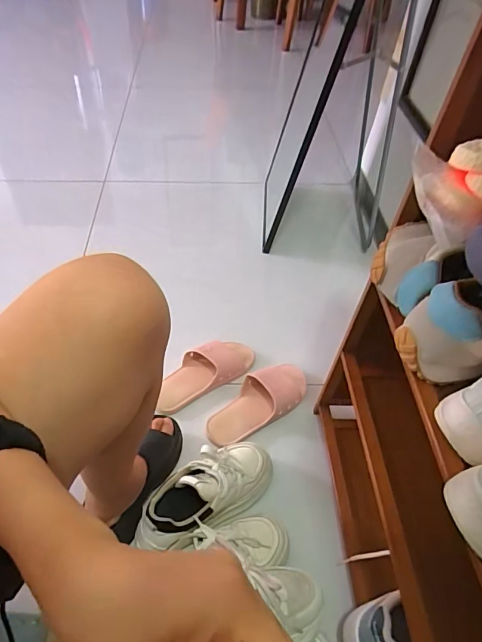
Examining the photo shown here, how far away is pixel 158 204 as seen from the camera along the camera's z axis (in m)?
1.441

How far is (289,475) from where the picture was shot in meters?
0.753

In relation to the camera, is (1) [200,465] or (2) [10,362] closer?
(2) [10,362]

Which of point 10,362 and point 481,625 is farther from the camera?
point 481,625

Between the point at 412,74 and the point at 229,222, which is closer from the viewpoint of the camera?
the point at 412,74

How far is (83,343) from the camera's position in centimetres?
29.2

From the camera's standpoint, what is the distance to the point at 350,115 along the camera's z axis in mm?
1226

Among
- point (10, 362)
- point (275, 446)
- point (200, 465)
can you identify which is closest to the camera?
point (10, 362)

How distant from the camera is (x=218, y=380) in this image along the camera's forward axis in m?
0.833

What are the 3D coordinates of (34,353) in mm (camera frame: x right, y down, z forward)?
(-148, 24, 287)

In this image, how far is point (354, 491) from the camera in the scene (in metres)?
0.717

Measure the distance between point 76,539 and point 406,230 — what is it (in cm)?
47.4

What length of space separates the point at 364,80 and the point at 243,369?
782mm

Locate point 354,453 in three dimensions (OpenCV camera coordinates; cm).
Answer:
(20.0, 24.4, 75.2)

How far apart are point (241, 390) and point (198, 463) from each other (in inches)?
9.74

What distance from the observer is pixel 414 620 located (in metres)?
0.501

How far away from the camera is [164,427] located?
0.716m

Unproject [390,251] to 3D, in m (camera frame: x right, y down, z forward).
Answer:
(0.165, -0.073, 0.508)

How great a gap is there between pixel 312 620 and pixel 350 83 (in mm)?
1149

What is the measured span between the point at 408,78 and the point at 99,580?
4.353 ft

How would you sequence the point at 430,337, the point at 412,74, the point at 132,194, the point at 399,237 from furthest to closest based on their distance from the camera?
the point at 132,194 > the point at 412,74 > the point at 399,237 > the point at 430,337

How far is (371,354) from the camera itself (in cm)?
65.9

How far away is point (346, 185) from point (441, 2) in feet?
1.597
